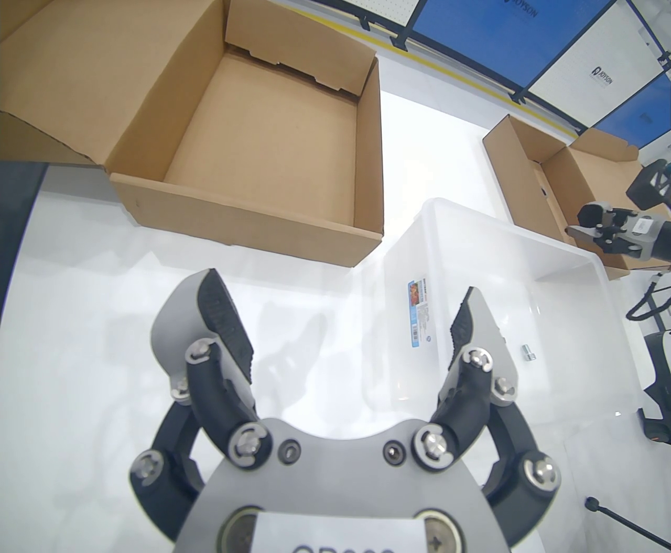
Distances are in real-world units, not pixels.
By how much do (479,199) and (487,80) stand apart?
2.631 m

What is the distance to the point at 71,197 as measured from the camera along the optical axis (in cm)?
21.4

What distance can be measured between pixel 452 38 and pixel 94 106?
8.508 feet

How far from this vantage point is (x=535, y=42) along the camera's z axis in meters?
1.798

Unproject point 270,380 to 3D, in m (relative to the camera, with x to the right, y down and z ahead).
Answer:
(-0.052, 0.090, 0.217)

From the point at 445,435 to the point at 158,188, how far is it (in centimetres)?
21.3

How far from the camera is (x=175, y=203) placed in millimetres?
185

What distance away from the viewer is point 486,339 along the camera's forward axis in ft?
0.293

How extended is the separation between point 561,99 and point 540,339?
3.452m

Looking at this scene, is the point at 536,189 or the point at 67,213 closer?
the point at 67,213

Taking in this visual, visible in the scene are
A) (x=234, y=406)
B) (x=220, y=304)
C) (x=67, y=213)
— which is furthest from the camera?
(x=67, y=213)

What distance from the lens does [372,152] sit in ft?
0.947

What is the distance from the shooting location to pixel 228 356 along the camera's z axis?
8.4 centimetres

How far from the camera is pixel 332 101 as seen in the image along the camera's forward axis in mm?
380

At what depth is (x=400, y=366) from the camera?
240 mm

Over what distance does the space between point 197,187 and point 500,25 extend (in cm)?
271.9

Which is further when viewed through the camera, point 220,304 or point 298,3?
point 298,3

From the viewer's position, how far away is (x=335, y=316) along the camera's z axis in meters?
0.258

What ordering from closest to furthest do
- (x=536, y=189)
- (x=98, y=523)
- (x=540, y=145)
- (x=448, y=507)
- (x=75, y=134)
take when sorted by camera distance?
(x=448, y=507)
(x=98, y=523)
(x=75, y=134)
(x=536, y=189)
(x=540, y=145)

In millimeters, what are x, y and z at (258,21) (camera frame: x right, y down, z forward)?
(-96, -343, 312)

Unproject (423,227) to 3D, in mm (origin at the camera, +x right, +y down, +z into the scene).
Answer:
(79, -44, 213)

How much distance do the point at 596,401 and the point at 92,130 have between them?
0.604 metres

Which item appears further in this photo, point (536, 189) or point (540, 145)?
point (540, 145)
